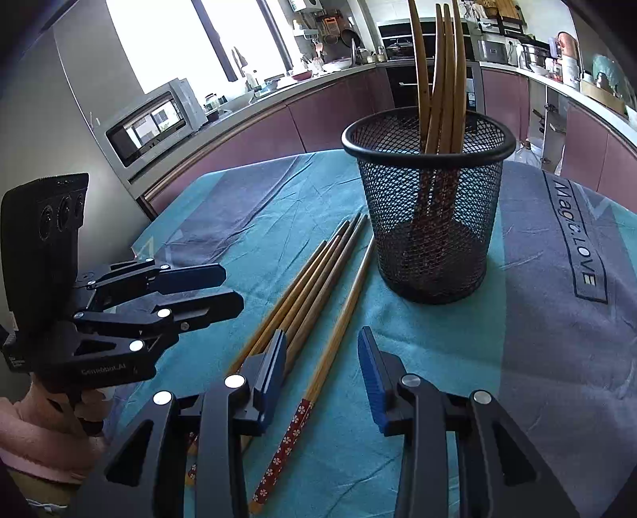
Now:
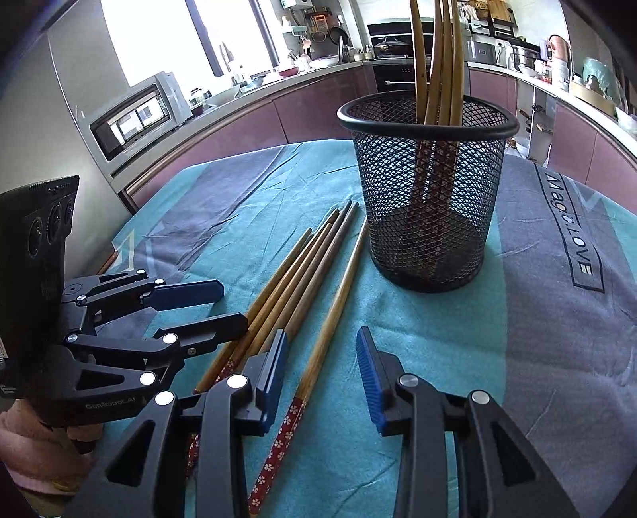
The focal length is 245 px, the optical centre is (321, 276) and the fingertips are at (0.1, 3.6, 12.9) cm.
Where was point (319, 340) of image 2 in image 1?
[327, 347]
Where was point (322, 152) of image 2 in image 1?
[335, 162]
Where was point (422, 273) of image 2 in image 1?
[424, 286]
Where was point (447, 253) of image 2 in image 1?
[449, 267]
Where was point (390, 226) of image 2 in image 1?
[394, 241]
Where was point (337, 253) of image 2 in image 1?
[345, 265]
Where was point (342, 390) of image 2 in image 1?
[346, 394]
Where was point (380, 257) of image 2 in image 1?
[385, 270]
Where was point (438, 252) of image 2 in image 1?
[440, 266]
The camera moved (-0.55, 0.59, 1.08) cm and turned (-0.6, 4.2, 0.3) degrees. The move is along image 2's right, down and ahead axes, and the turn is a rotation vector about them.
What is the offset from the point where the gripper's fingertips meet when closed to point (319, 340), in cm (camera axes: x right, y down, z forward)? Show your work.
Match in image 1: (327, 347)
Lens distortion: small
Corrected for the turn = (327, 347) rotated by (0.6, -4.2, -0.3) degrees = (309, 344)
Disparity in x = 309 - 319 = -10 px
Pixels from centre = 309 - 321 = -12 px
Depth = (focal length * move right - pixels from centre * move ahead) / disparity = (245 * (-0.55) - (-12) * 1.08) / (-10) = (-134.75 - (-12.96)) / (-10) = -121.79 / (-10) = 12.2 cm
Right of the camera = (x - centre x) * depth / focal length = (319 - 321) * 12.2 / 245 = -0.1 cm
Down from the camera = (y - centre y) * depth / focal length = (340 - 276) * 12.2 / 245 = 3.2 cm
From the fingertips = (right, down, depth) - fingertips = (-0.1, 3.2, 12.2) - (0.1, 3.6, 12.9) = (-0.2, -0.4, -0.7) cm
Between the fingers? yes
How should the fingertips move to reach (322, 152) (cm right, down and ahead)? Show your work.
Match in image 1: (335, 162)
Lens distortion: small
Corrected for the turn = (335, 162) rotated by (0.6, -4.2, -0.3) degrees = (316, 159)
Disparity in y = 159 - 152 = 7 px, too small to triangulate
Depth ≈ 28.6 cm
Right of the camera ≈ 0.1 cm
Down from the camera ≈ -15.9 cm
From the fingertips = (right, down, depth) - fingertips = (0.1, -15.9, 28.6) - (0.1, 3.6, 12.9) = (0.0, -19.5, 15.7) cm
Between the fingers? no
